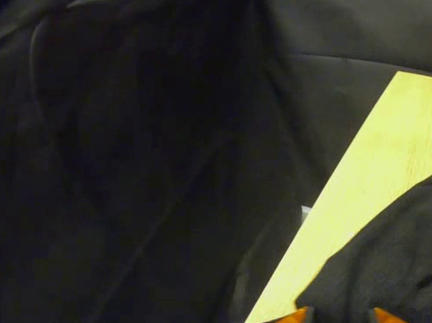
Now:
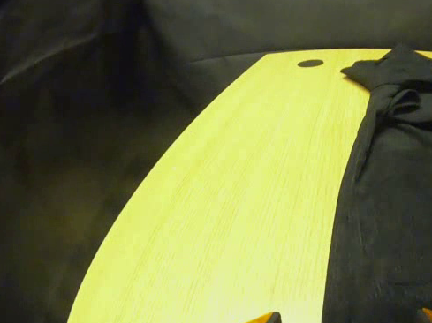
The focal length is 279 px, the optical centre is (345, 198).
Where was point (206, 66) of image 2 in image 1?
[321, 64]
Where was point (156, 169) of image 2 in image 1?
[312, 222]
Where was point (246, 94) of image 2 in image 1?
[413, 123]
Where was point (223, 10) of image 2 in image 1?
[356, 5]
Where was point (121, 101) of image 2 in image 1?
[211, 81]
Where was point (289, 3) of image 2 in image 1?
out of view
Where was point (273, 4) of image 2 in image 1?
[416, 14]
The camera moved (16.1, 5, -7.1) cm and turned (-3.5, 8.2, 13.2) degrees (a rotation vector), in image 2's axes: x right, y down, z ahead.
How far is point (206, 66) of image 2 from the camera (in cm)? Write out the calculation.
Match in image 1: (321, 64)
Lens distortion: too large to triangulate
Depth ≈ 65.2 cm
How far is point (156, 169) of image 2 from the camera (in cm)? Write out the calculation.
Match in image 1: (312, 222)
Lens distortion: too large to triangulate
Depth ≈ 25.6 cm
